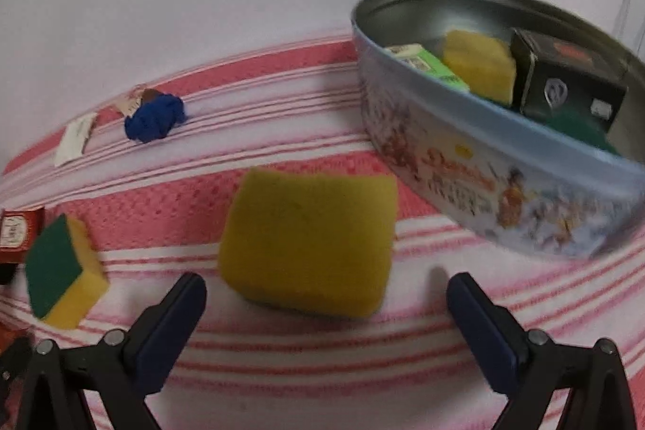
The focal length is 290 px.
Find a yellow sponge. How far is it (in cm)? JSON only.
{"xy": [308, 243], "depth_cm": 10.5}
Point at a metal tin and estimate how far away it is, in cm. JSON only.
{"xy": [516, 181], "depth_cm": 9.2}
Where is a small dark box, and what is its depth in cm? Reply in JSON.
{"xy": [559, 74], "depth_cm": 13.3}
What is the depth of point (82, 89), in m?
0.295
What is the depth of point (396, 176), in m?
0.158
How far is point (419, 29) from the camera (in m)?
0.220
